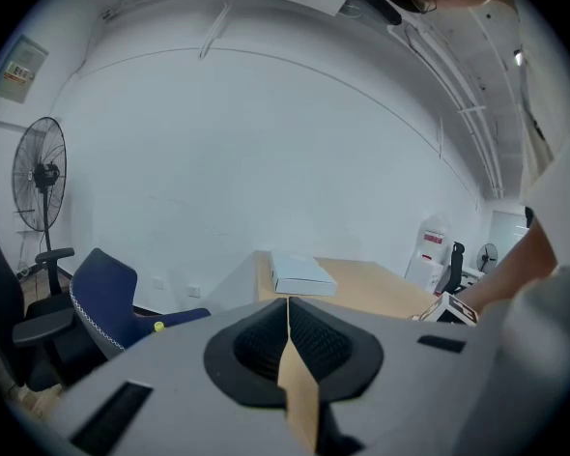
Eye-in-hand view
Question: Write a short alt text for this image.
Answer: Gripper camera view of a flat pale box on a wooden table in a white-walled room.

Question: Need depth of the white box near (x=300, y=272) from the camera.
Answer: approx. 54.6 cm

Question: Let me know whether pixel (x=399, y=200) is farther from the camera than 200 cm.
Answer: no

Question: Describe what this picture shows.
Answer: A wide-angle view past a grey and black gripper shows a flat white box on a light wooden table against a white wall, with chairs and a black fan on the left and part of a person's arm on the right.

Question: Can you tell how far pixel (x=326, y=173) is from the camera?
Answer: approx. 89.3 cm

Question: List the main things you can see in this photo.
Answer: Gripper, white box, wooden tabletop, blue chair, black chair, standing fan, white wall

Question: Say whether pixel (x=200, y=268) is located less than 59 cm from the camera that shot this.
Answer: no

